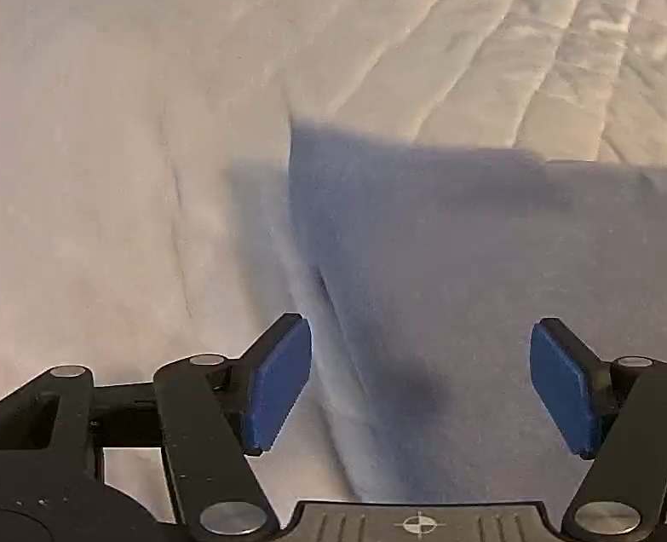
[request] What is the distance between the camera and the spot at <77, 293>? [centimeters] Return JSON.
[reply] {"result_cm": 21.4}
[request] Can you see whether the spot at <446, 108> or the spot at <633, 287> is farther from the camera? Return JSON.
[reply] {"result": "spot at <446, 108>"}
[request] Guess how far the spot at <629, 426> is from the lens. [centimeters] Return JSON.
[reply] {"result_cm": 7.8}
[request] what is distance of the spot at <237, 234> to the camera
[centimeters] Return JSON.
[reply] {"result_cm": 24.3}
